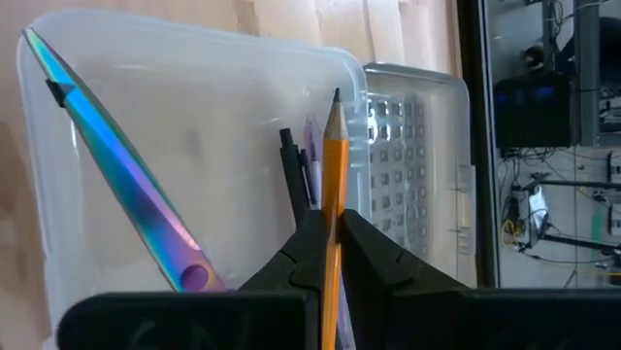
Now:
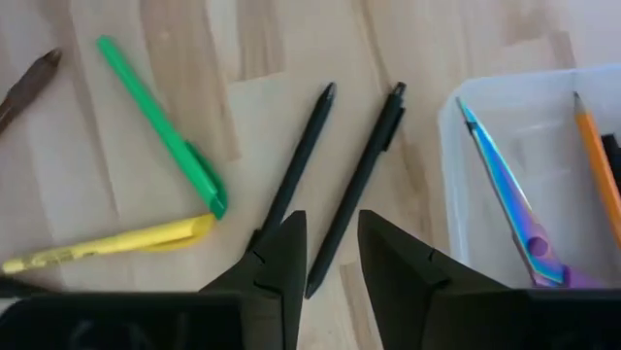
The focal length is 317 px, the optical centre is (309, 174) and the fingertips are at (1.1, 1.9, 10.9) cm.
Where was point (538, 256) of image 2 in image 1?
[194, 289]
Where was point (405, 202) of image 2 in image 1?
out of view
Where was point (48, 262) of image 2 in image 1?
out of view
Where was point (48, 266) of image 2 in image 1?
out of view
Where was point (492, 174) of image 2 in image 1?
[110, 179]
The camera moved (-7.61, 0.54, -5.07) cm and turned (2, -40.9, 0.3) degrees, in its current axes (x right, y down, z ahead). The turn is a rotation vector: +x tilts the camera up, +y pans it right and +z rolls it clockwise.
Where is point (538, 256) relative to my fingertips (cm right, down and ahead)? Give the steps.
In image 1: (194, 289)
Lens distortion: small
Corrected for the turn = (194, 289) rotated by (-2, 40.9, -0.3) degrees = (431, 303)
Parallax in x = 431 - 538 = -107 px
Pixels from centre = 431 - 309 = 122 px
Depth = (focal length · move right - pixels from centre · move ahead) / parallax = (317 · (-7.61) - 122 · (-5.07)) / (-107) = (-2412.37 - (-618.54)) / (-107) = -1793.83 / (-107) = 16.8 cm
Right of the camera = (x - centre x) · depth / focal length = (538 - 309) · 16.8 / 317 = 12.1 cm
Down from the camera = (y - centre y) · depth / focal length = (256 - 174) · 16.8 / 317 = 4.3 cm
Offset = (right, down, depth) - fingertips = (12.1, 4.3, 16.8) - (1.1, 1.9, 10.9) = (11.0, 2.4, 5.9) cm
If I closed now, would that point be between the fingertips? no
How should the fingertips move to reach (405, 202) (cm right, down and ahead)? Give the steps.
In image 1: out of view, so can't triangulate
Depth by eye ≈ 19.9 cm
Right of the camera = (x - centre x) · depth / focal length = (405 - 309) · 19.9 / 317 = 6.0 cm
Down from the camera = (y - centre y) · depth / focal length = (202 - 174) · 19.9 / 317 = 1.8 cm
Offset = (right, down, depth) - fingertips = (6.0, 1.8, 19.9) - (1.1, 1.9, 10.9) = (4.9, -0.1, 9.0) cm
If I closed now, would that point be between the fingertips? no
